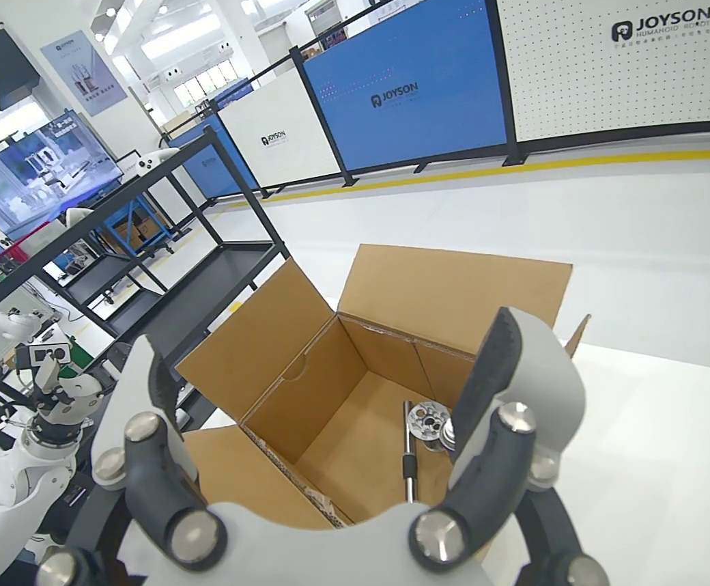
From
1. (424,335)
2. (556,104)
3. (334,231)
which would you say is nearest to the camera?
(424,335)

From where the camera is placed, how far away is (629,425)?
41.4cm

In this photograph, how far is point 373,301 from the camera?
47.8 cm

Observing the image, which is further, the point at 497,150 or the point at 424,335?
the point at 497,150

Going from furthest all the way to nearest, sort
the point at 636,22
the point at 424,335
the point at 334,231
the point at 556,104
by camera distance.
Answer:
the point at 334,231, the point at 556,104, the point at 636,22, the point at 424,335

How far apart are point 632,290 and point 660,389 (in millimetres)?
1062

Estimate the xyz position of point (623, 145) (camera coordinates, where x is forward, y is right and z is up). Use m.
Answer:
(1.926, 1.538, 0.834)

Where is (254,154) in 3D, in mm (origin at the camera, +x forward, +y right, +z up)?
(3607, -1136, 1480)

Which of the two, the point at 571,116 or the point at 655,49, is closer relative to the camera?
the point at 655,49

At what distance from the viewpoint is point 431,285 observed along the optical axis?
1.421 ft

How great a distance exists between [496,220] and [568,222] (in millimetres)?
352

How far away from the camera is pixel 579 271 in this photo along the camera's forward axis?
4.665 ft

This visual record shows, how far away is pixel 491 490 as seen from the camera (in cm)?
6.6

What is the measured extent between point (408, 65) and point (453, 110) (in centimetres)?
43.2

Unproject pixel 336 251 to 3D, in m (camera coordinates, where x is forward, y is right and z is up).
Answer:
(2.311, -0.151, 0.239)

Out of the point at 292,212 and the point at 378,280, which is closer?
the point at 378,280

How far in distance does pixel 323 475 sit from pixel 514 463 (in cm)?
51.3

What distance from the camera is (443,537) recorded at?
0.187ft

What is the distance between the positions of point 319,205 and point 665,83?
7.872 feet

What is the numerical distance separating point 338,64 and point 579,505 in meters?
2.88

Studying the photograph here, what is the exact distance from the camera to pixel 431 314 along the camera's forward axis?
16.60 inches

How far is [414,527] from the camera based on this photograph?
0.06 m

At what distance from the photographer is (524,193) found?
1970 mm
